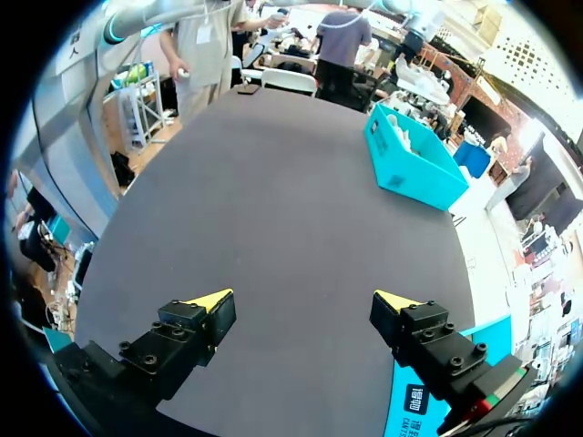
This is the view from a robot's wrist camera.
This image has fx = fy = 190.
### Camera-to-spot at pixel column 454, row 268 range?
417 mm

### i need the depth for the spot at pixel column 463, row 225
1483 mm

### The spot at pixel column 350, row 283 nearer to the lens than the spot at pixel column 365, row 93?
yes

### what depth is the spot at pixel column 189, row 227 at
319 mm

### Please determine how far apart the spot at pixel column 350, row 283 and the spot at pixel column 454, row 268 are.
356 mm

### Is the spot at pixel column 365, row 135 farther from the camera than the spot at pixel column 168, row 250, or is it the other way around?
the spot at pixel column 365, row 135

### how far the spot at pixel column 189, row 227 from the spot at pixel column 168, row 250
61 mm

